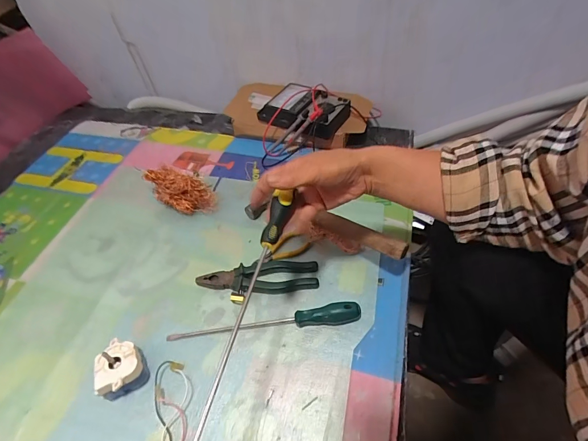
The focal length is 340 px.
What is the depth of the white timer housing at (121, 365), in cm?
47.9
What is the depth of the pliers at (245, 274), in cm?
56.4
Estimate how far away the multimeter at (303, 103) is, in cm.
76.7
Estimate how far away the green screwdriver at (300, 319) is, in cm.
51.5
